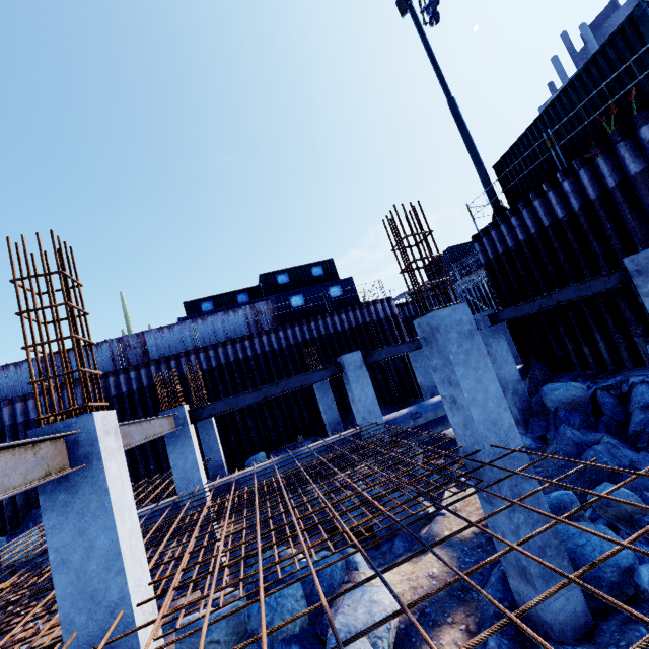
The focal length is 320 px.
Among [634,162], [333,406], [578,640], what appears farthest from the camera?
[333,406]

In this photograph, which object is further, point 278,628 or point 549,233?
point 549,233

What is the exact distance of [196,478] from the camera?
7977 mm

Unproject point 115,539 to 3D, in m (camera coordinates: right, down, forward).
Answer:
(-2.14, 2.20, 3.32)

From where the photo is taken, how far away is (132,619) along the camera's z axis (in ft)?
10.5

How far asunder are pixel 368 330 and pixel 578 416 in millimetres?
12431

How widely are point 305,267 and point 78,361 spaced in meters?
22.6

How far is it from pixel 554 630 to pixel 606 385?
23.0 feet

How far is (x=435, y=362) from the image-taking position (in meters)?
4.98

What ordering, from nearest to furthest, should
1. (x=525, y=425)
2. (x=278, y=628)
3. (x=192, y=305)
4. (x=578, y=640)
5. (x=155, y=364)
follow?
(x=278, y=628) < (x=578, y=640) < (x=525, y=425) < (x=155, y=364) < (x=192, y=305)

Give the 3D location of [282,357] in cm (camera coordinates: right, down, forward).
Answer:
(-245, 192, 1886)

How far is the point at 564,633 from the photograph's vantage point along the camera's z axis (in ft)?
13.4

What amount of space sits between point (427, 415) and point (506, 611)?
1040 cm

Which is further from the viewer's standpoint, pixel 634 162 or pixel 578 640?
pixel 634 162

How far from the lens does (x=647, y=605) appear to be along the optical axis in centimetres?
401

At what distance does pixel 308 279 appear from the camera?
25.5 metres

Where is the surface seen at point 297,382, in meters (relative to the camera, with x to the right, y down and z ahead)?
(-0.77, 1.67, 9.30)

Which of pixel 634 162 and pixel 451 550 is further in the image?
pixel 634 162

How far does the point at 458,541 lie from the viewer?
7.24 m

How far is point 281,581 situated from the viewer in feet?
20.9

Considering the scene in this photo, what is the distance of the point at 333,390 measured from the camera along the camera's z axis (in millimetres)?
18922

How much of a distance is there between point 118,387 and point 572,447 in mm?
18803

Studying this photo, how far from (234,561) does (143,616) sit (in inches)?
40.2
